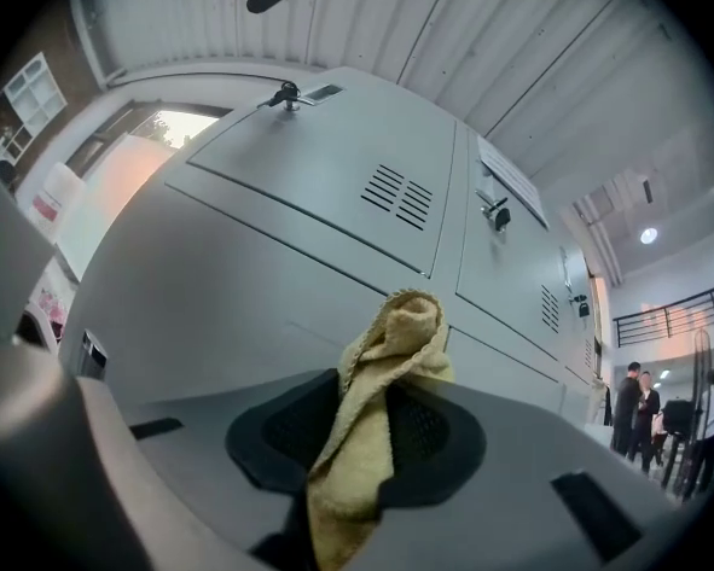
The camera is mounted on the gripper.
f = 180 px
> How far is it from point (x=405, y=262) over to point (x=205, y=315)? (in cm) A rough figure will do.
15 cm
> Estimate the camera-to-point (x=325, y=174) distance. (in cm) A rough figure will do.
15 cm
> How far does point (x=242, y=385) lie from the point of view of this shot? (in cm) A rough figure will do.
10 cm
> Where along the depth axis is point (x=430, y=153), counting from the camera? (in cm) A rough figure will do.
21 cm
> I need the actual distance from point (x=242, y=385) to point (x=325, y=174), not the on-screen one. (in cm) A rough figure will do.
18 cm
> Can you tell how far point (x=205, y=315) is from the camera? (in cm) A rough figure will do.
10 cm
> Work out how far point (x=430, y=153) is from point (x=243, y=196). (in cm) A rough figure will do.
24 cm
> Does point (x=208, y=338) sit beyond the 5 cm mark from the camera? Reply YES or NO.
YES
